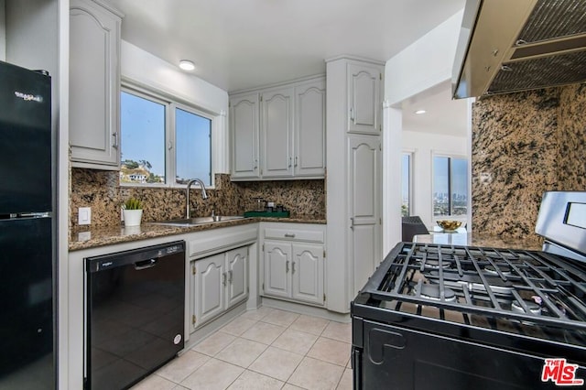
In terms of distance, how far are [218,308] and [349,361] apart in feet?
3.71

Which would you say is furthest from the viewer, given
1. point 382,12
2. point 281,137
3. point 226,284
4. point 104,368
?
point 281,137

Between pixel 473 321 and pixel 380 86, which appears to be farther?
pixel 380 86

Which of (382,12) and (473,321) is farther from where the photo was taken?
(382,12)

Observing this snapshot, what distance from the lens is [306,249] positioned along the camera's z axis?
105 inches

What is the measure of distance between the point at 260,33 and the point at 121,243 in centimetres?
177

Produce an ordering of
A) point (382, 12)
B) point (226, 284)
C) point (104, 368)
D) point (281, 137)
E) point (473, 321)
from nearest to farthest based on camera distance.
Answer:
point (473, 321) < point (104, 368) < point (382, 12) < point (226, 284) < point (281, 137)

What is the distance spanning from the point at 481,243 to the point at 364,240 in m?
1.32

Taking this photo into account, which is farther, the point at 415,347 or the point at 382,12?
the point at 382,12

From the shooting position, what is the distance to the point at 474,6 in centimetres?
72

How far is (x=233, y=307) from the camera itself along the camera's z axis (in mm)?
2516

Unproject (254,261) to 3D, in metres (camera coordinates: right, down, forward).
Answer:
(-0.40, 0.68, 2.80)

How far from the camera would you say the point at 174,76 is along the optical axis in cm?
260

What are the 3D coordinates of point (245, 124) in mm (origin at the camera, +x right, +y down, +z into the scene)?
(-556, -826, 3199)

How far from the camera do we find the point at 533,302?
0.61 meters

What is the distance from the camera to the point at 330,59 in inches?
98.9

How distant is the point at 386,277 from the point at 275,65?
7.92 ft

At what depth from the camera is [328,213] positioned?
257 cm

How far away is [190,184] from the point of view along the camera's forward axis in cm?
276

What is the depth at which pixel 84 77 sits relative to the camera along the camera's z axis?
164 cm

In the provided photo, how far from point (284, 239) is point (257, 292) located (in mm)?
631

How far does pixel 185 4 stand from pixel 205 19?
7.0 inches

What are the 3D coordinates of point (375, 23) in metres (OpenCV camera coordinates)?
(0.61, -1.26, 1.99)
